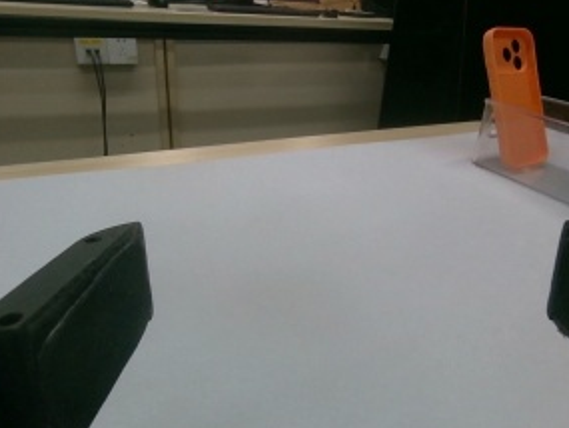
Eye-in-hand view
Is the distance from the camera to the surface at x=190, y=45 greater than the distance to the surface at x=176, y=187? Yes
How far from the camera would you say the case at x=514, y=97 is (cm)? 45.9
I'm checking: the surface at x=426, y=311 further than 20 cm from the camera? Yes
